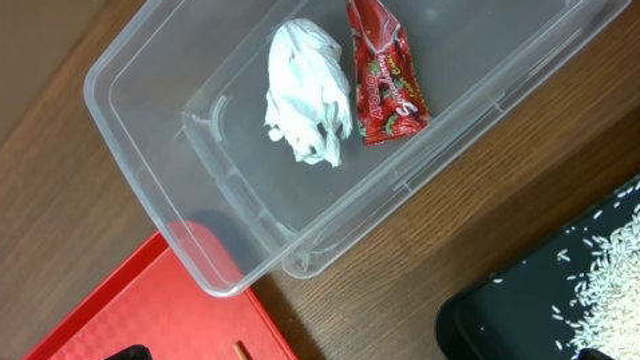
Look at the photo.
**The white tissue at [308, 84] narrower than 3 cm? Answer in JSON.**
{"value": false}

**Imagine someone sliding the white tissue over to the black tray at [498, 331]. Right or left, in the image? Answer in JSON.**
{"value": "right"}

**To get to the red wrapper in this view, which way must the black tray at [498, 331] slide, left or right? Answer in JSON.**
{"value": "left"}

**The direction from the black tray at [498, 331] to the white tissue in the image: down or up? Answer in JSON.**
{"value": "up"}

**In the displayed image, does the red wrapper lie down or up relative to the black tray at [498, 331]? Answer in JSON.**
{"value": "up"}

